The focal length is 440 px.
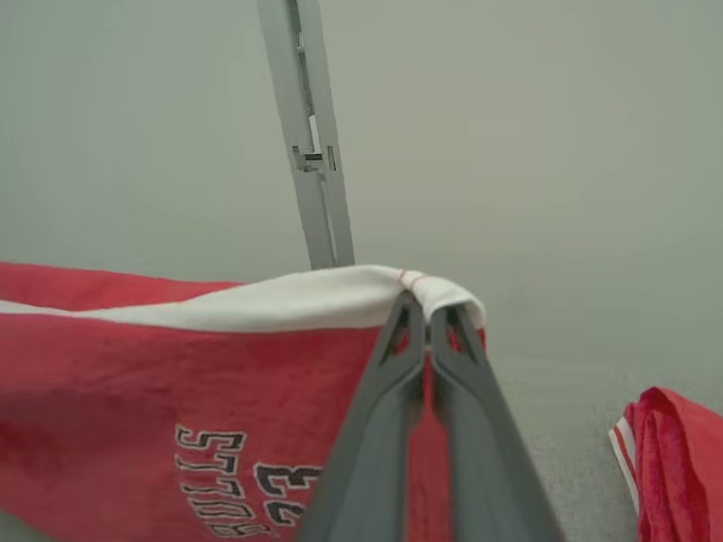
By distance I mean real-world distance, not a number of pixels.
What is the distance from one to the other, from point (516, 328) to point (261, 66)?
53.3 centimetres

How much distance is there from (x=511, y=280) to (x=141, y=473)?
1.788ft

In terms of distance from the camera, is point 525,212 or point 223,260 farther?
point 223,260

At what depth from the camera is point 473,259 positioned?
0.635 m

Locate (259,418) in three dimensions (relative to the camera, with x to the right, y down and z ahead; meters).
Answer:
(-0.034, 0.050, 0.155)

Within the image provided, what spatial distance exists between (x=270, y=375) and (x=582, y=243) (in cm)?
54.2

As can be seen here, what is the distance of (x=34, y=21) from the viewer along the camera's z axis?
711 millimetres

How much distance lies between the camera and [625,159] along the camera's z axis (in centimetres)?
50.5

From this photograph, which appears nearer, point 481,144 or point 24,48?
point 481,144

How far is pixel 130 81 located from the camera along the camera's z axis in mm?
702

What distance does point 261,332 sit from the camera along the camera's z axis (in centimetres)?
14.1

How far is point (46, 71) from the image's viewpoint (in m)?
0.746

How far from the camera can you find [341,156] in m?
0.637

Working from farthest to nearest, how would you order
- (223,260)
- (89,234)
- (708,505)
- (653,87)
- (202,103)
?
(89,234) → (223,260) → (202,103) → (653,87) → (708,505)

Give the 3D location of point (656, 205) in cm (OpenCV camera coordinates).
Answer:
(37.5, -8.3, 51.5)

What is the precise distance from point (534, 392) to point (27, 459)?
0.309 metres

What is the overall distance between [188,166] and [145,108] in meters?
0.106

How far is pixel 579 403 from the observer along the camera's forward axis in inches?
12.36

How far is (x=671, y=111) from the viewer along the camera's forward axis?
46.5 centimetres

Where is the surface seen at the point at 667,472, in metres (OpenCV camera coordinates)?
(0.165, 0.109, 0.217)

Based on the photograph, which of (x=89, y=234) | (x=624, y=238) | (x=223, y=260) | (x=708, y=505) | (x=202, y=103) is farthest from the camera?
(x=89, y=234)

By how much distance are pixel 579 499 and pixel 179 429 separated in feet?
0.725
